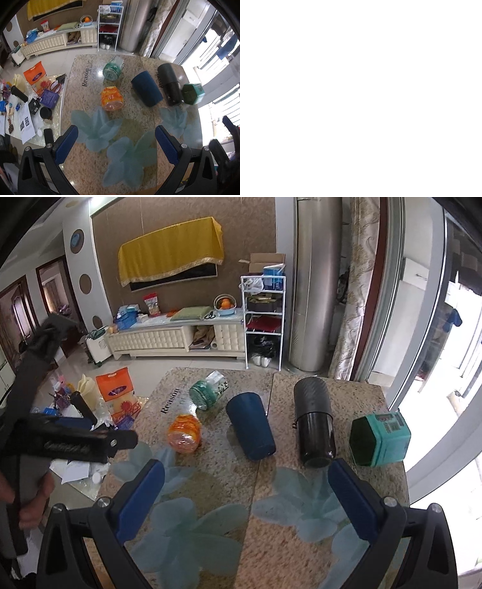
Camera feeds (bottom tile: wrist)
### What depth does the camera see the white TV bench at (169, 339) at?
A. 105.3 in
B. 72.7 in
B.

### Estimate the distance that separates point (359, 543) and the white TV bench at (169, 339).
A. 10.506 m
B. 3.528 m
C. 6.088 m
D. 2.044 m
D.

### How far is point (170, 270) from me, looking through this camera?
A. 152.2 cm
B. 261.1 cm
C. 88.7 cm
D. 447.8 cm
A.

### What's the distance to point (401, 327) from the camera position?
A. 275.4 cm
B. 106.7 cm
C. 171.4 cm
B.

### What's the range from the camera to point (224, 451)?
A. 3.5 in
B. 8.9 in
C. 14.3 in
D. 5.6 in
C.

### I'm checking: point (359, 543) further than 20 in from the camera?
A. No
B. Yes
A.

